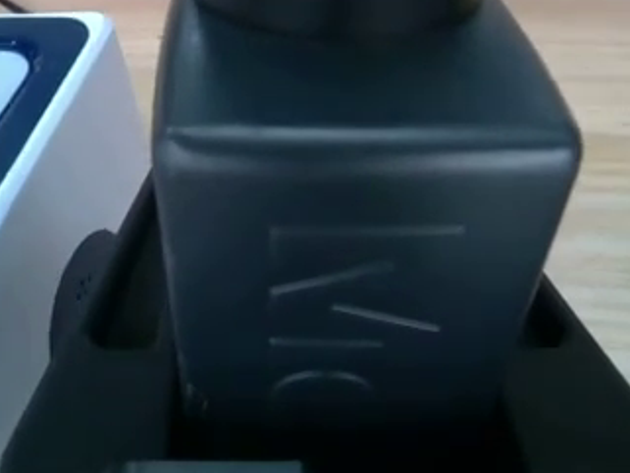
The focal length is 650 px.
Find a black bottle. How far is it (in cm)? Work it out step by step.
Pixel: (367, 134)
Opposite edges: (154, 130), (577, 130)
Size in pixels = 577 - 154 = 423 px
Physical size: about 3.7 cm
Distance from the camera = focal length * physical size / size in pixels = 650 * 3.7 / 423 = 5.7 cm
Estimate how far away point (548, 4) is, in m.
0.289
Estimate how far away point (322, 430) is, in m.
0.076
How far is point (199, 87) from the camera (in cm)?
5.9
